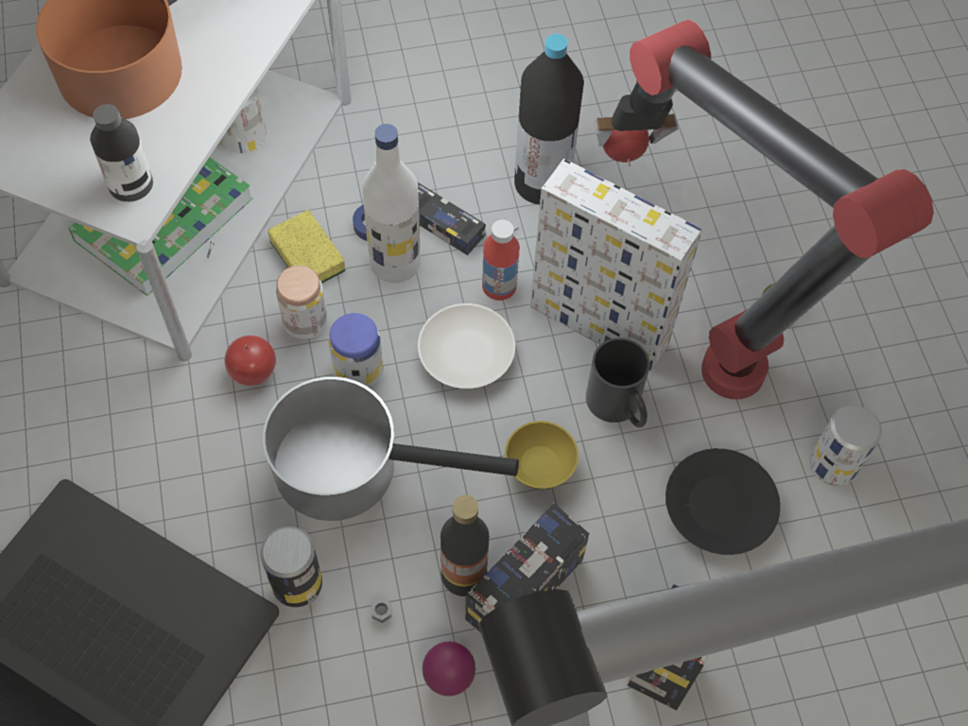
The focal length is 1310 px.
<question>How far from the camera would you say the plate @ column 722, row 501 is, in feet?</question>
<answer>5.8 ft</answer>
<question>What depth does the camera see the bowl @ column 543, row 454 at, in feet?</question>
<answer>5.9 ft</answer>
<question>Looking at this photo, what's the depth of the surface at column 674, row 298, in feet?</question>
<answer>5.6 ft</answer>
<question>Compute the depth of the sponge @ column 306, row 246 in camera coordinates. (Unit: feet)</question>
<answer>6.3 ft</answer>
<question>Which is closer to where the photo was taken from, the laptop @ column 115, row 621 or the surface at column 927, row 236?</question>
<answer>the laptop @ column 115, row 621</answer>
<question>Is the surface at column 517, row 648 nearer to the point the photo was taken from than the surface at column 338, row 470? (yes/no)</question>
<answer>yes</answer>
<question>Distance between the sponge @ column 306, row 246 and the bowl @ column 543, row 454 please
(Unit: feet)</question>
<answer>1.5 ft</answer>
